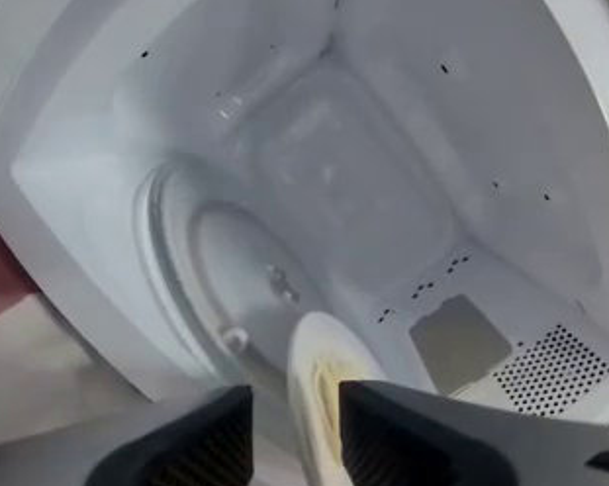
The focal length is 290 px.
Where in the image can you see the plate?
(326,420)

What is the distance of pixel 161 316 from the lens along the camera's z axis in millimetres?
110

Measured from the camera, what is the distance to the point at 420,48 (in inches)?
6.91

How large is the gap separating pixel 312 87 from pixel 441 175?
0.559 feet

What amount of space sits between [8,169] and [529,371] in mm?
311

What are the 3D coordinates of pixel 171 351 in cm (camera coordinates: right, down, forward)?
(-5.2, 4.3, 10.5)

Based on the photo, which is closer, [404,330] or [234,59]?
[234,59]

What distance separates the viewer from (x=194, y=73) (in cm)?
18.0

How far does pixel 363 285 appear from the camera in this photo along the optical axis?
0.384 metres

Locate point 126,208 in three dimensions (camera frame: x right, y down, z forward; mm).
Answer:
(-87, -17, 129)

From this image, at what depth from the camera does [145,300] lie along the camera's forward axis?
0.108 metres

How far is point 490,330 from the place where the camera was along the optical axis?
0.233 m

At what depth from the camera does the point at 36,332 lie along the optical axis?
0.302ft

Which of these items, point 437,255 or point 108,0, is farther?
point 437,255

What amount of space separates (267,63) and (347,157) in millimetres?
136

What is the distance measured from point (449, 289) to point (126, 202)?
32.1 centimetres

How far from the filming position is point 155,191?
15.3 centimetres

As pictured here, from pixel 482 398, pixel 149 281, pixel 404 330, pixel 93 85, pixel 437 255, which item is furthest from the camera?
pixel 437 255
